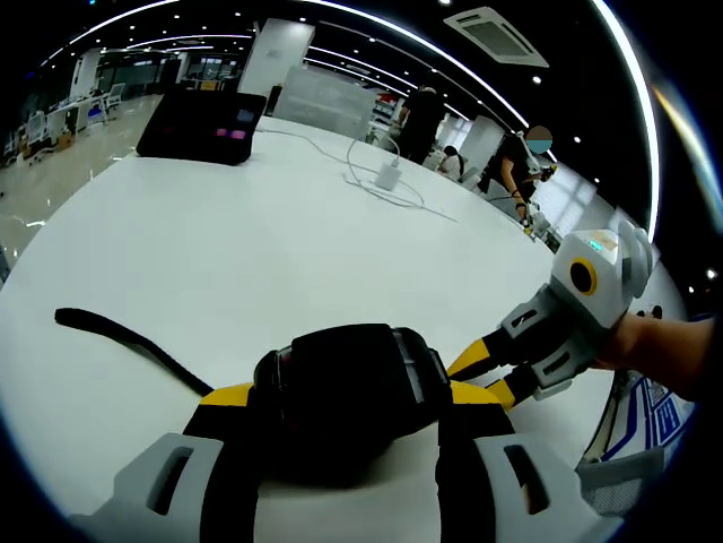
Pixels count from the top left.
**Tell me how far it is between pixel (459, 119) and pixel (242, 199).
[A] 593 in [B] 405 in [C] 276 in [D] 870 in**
[C] 276 in

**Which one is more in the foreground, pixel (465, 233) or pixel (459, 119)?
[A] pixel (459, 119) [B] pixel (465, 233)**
[B] pixel (465, 233)

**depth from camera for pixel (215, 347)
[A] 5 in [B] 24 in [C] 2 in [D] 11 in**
[A] 5 in

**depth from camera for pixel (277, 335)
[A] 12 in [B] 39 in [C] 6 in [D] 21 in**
[C] 6 in

